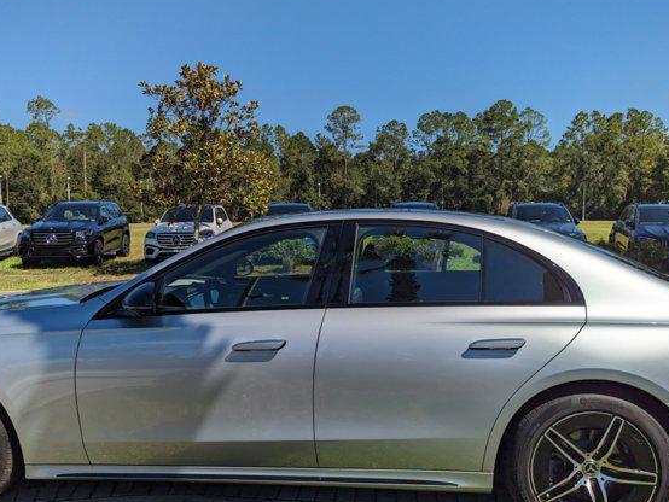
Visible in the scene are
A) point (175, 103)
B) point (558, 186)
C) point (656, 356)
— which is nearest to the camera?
point (656, 356)

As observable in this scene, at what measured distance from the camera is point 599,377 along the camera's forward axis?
2598mm

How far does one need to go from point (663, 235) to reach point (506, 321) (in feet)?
45.7

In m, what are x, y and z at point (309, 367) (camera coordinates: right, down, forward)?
(-0.12, 0.56, 2.69)

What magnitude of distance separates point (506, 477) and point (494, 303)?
0.83 meters

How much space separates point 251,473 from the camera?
2823 millimetres

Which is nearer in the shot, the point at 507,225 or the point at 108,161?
the point at 507,225

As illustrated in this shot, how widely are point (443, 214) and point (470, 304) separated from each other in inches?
22.5

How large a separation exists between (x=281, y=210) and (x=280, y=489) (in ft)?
48.8

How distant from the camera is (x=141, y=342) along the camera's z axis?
9.19 ft

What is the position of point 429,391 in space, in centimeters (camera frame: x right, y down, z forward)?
(44, 66, 265)

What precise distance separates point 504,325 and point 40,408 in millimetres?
2350

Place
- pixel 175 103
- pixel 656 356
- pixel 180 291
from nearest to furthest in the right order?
pixel 656 356 < pixel 180 291 < pixel 175 103

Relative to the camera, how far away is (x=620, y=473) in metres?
2.67

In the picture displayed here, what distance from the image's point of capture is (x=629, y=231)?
15.9 meters

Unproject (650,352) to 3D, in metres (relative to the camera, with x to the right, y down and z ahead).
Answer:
(1.43, 0.46, 2.59)

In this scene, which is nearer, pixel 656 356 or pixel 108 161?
pixel 656 356

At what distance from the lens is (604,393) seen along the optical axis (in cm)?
265

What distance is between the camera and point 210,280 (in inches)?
130

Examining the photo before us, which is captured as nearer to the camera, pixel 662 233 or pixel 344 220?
pixel 344 220

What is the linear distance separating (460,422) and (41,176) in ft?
233

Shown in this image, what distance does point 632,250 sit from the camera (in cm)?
1393

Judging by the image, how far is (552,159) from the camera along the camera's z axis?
71.4m
